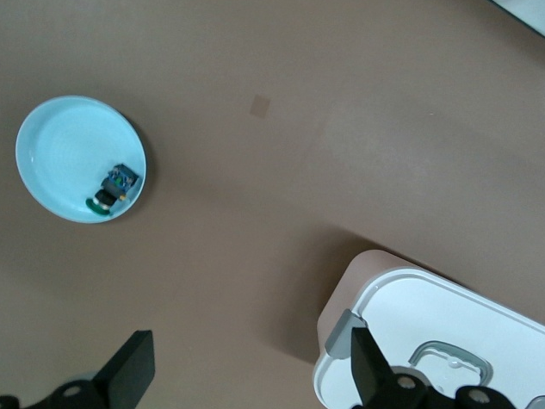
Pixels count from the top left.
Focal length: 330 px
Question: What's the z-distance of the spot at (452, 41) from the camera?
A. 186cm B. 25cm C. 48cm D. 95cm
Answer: C. 48cm

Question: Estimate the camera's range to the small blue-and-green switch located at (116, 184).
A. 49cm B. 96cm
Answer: A. 49cm

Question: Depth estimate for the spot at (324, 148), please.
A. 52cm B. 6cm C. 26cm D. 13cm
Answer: A. 52cm

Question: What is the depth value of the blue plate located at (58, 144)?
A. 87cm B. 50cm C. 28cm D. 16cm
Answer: B. 50cm

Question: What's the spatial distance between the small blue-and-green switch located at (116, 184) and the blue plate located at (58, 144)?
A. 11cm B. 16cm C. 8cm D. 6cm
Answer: A. 11cm

